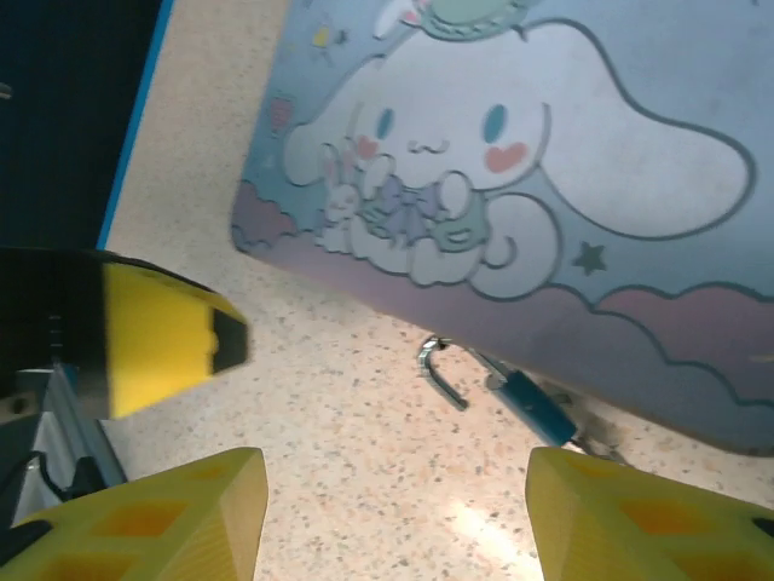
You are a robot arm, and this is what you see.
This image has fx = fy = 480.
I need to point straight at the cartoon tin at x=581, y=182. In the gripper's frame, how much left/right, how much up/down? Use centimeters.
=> Move 3.2 centimeters to the right and 5.3 centimeters up.
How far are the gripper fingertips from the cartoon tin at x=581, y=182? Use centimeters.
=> Estimated at 6.4 centimeters.
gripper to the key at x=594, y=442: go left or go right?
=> Right for the key at x=594, y=442.
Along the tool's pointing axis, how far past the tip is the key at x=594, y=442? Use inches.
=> Looks like 1.7 inches.
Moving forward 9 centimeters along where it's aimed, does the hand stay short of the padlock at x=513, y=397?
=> no
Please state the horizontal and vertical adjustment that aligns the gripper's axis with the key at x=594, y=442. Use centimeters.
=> To center the key at x=594, y=442 on the tool axis, the gripper moves 6.2 centimeters to the right and 3.3 centimeters down.
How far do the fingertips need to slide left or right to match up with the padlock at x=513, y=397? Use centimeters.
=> Around 3.5 centimeters to the right.
